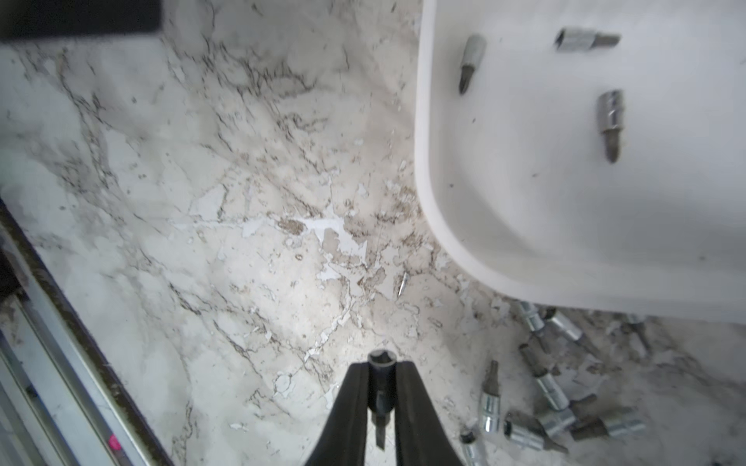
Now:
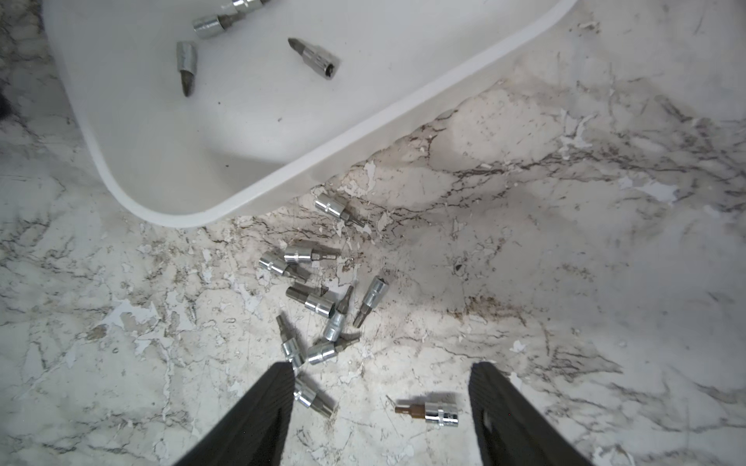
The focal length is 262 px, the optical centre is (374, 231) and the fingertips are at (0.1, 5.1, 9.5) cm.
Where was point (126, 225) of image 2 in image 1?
[388, 150]
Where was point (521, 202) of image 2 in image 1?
out of view
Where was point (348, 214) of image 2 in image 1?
[631, 323]
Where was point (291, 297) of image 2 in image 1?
[528, 358]
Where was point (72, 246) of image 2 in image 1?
[319, 126]
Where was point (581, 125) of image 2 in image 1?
out of view
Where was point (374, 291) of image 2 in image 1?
[628, 425]
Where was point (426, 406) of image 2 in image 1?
out of view
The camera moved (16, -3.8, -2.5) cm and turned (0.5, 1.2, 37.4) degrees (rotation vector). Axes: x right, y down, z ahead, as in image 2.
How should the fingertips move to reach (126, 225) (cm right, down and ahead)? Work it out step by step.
Match in image 1: (388, 150)
Lens distortion: small
With the camera's turn undone = (388, 150) rotated by (-0.5, -1.2, -37.4) degrees = (332, 162)
Parallax in x = 332 - 126 = 206 px
Pixels from centre = 332 - 374 = -42 px
Depth = (focal length * move right - pixels from centre * move ahead) / parallax = (262 * 16 - (-42) * (-2.5)) / 206 = (4192 - 105) / 206 = 4087 / 206 = 19.8 cm
Right of the camera ≈ -18.9 cm
Down from the camera ≈ -0.4 cm
From the fingertips = (right, down, depth) - fingertips = (-18.9, -0.4, 19.8) - (0.1, 5.1, 9.5) = (-19.0, -5.5, 10.3) cm
Would closing now pinch that exact spot? no
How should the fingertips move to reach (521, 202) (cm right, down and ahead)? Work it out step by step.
Match in image 1: out of view, so can't triangulate
Estimated depth ≈ 16.3 cm
Right of the camera = (x - centre x) * depth / focal length = (521 - 374) * 16.3 / 262 = 9.1 cm
Down from the camera = (y - centre y) * depth / focal length = (202 - 231) * 16.3 / 262 = -1.8 cm
From the fingertips = (right, down, depth) - fingertips = (9.1, -1.8, 16.3) - (0.1, 5.1, 9.5) = (9.0, -6.9, 6.8) cm
Would closing now pinch that exact spot? no
